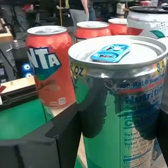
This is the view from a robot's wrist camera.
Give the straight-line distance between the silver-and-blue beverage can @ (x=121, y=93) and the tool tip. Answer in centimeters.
4.5 centimeters
